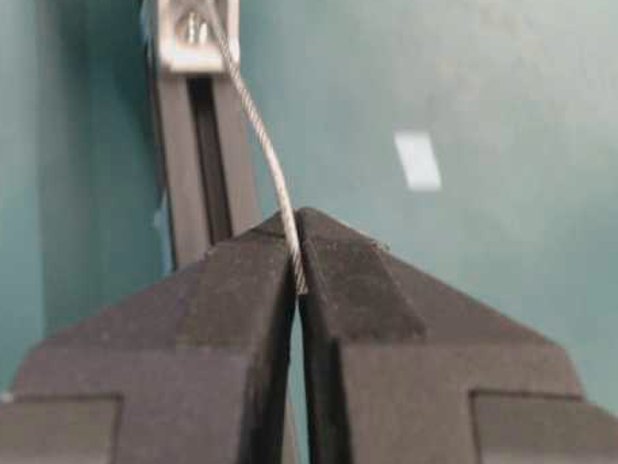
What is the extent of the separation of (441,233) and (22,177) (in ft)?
0.369

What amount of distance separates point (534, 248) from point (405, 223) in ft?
0.124

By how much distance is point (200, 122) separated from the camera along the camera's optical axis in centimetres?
19.8

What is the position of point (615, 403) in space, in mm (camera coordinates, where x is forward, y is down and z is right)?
(90, 18, 31)

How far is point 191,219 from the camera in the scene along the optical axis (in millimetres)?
183

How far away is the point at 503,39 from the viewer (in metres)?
0.277

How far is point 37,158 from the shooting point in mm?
220

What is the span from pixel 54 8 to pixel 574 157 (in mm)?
159

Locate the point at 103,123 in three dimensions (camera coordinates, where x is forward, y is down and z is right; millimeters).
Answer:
(229, -29, -55)

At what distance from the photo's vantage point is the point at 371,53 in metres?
0.262

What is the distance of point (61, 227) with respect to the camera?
0.697 feet

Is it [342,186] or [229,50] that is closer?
[229,50]

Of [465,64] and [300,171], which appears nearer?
[300,171]

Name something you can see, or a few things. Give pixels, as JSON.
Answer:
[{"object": "wire", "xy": [258, 126]}]

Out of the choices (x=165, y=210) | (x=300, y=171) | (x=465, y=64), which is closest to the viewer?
(x=165, y=210)

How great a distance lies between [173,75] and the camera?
198 millimetres

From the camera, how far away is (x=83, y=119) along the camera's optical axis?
0.228m

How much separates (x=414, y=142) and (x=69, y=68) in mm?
100
